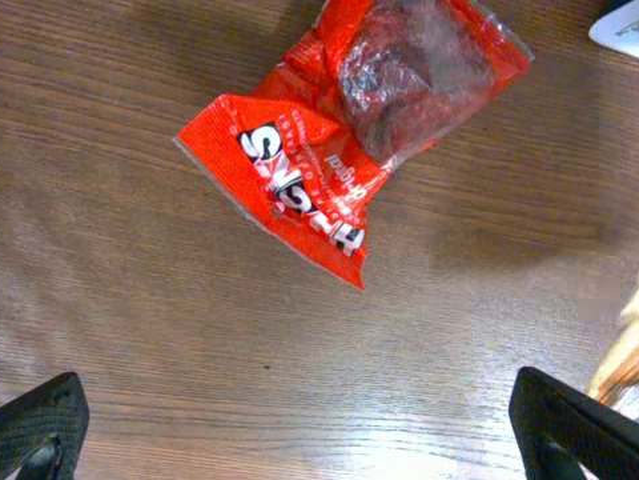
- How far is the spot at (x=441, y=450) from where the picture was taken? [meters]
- 0.300 m
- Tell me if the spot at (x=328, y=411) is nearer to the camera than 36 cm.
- yes
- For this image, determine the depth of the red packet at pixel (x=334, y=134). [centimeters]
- 20.7 cm
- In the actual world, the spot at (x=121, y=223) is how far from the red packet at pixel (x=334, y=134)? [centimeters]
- 12.6 cm
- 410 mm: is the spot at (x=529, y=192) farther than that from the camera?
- no
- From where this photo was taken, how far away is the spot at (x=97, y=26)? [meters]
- 0.209 m
